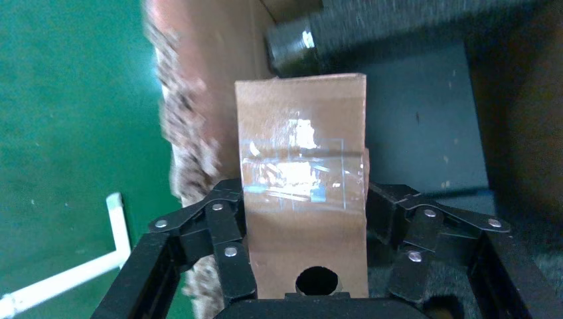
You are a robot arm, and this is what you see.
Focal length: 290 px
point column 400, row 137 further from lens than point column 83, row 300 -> Nope
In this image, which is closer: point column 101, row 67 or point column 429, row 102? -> Point column 429, row 102
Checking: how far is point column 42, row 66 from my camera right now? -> Approx. 42.2 centimeters
